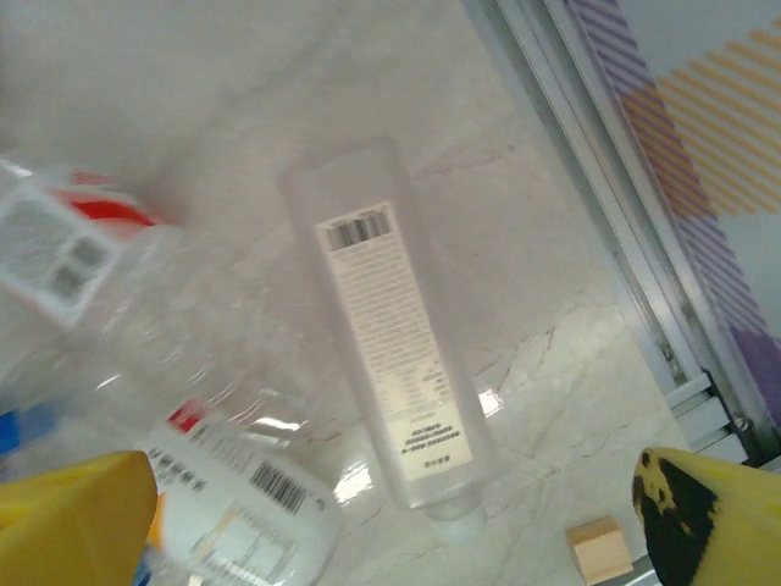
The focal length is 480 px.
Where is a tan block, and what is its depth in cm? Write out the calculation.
Position in the image: (598, 551)
Edge pixels: (575, 558), (624, 541)
Span in the image = √((624 - 575)² + (558 - 541)²) = 52 px
Actual span ≈ 3.1 cm
Depth = focal length · actual span / span in the image = 480 · 3.1 / 52 = 28.6 cm
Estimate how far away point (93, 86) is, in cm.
24.3
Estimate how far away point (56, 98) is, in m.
0.243
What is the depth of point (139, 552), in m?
0.089
